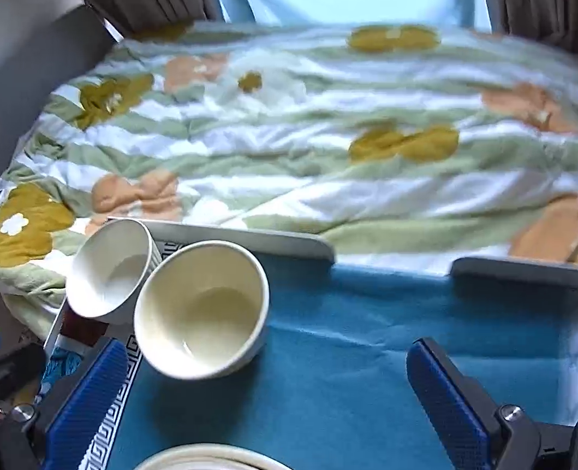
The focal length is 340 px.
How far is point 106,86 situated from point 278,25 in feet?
2.259

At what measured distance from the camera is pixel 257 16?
123.6cm

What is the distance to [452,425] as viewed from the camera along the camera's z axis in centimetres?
7.3

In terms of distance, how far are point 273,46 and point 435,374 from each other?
3.404 ft

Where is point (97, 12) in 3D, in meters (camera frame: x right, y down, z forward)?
(-0.819, -0.996, 1.060)

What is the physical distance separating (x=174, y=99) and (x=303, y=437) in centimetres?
93.7

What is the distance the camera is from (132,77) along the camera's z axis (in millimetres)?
984

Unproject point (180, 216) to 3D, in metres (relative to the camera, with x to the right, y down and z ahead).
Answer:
(-0.222, -0.039, 0.669)

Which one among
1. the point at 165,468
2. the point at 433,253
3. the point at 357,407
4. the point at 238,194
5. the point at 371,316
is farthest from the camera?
the point at 238,194

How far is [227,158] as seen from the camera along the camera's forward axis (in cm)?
73.3

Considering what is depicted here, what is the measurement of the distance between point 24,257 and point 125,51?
923 mm

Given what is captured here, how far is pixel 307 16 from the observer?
116.5 cm

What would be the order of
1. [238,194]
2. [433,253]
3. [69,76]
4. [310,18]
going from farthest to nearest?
[310,18], [69,76], [238,194], [433,253]

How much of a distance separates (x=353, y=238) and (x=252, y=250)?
9.43 inches

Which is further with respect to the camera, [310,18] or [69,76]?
[310,18]

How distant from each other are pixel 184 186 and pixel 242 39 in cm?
71.9

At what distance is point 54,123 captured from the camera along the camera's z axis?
2.612 ft

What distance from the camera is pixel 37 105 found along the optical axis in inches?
34.93

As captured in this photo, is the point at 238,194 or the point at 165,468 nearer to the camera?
the point at 165,468

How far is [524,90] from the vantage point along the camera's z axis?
61.9cm

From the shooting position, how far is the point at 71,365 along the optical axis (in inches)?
12.04

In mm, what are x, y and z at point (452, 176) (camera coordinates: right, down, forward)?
(278, -101, 518)

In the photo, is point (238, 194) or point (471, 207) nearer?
point (471, 207)
